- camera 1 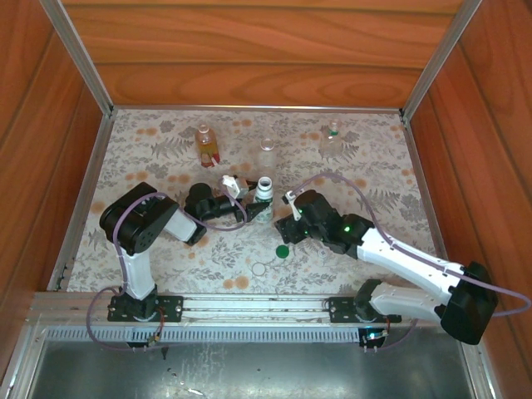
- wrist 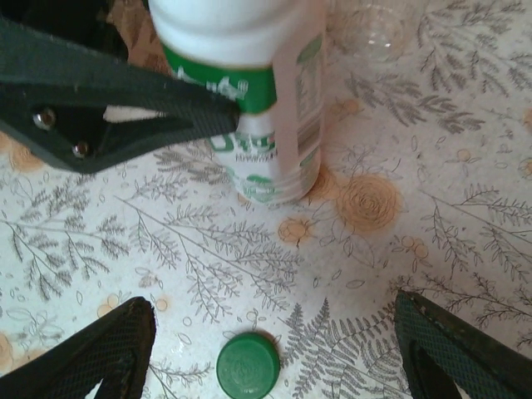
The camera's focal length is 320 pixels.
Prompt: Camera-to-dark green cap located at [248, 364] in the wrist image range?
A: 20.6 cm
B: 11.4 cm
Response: A: 20.6 cm

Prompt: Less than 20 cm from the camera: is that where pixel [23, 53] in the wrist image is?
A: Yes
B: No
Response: A: Yes

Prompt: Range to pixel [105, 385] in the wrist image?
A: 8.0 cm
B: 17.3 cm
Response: A: 8.0 cm

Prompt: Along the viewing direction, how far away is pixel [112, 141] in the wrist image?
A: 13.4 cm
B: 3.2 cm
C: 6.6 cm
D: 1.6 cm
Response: A: 13.4 cm

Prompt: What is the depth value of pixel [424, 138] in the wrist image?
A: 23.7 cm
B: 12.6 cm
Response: A: 23.7 cm

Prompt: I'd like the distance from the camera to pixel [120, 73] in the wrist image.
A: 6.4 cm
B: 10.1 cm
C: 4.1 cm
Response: B: 10.1 cm

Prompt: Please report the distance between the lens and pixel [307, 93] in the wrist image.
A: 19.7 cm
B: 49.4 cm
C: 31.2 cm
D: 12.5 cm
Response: D: 12.5 cm

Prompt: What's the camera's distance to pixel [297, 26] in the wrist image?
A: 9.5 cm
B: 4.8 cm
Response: A: 9.5 cm

